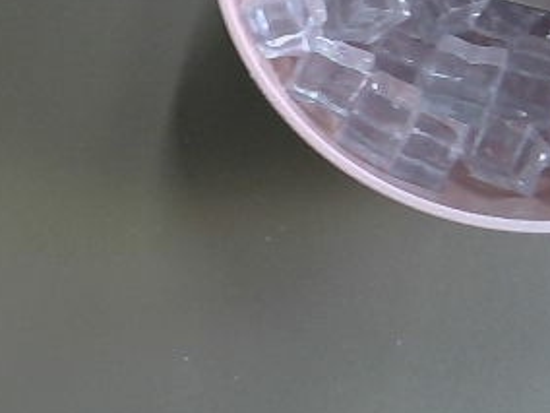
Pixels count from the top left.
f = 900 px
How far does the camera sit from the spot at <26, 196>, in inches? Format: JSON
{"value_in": 14}
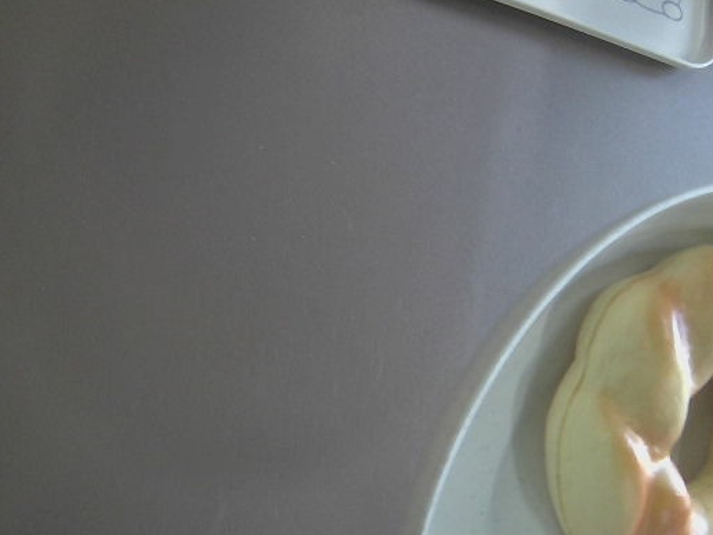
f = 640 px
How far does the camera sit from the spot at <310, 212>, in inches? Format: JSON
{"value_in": 13}
